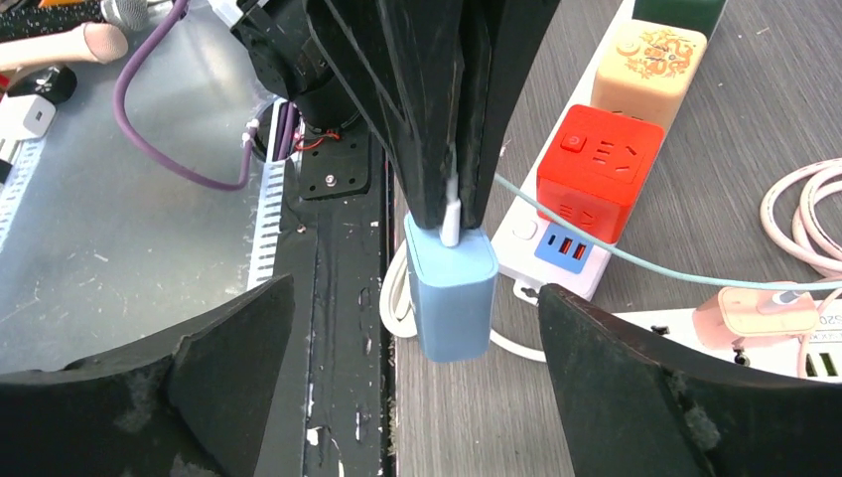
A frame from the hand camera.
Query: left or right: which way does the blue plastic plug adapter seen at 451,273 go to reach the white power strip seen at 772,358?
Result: Right.
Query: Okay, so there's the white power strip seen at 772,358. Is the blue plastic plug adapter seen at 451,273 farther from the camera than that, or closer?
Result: Closer.
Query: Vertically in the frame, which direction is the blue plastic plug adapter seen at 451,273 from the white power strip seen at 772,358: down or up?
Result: Up.
